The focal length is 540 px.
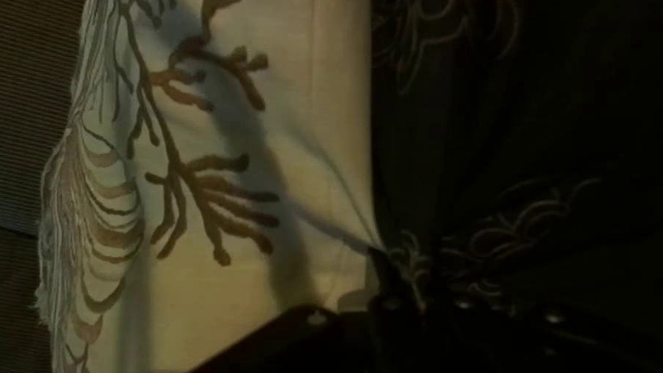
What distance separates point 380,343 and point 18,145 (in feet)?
2.091

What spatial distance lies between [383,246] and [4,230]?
2.111 ft

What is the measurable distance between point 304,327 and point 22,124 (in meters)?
0.619

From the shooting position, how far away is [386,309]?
12.6cm

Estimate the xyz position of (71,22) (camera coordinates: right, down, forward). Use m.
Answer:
(-0.296, -0.186, 0.614)

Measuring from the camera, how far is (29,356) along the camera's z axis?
0.662 m

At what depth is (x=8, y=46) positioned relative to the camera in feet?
1.983

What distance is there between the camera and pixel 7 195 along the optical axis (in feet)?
2.044

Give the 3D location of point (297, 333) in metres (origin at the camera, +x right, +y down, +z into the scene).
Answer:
(-0.007, 0.031, 0.113)

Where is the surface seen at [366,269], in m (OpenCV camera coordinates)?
(0.010, 0.024, 0.157)

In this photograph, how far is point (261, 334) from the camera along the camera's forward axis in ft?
0.369

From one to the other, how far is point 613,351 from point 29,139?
656mm

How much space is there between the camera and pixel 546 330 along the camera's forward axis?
4.62 inches

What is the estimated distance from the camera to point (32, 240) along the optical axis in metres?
0.652

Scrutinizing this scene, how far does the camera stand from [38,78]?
0.612 metres

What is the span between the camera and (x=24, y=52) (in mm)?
607
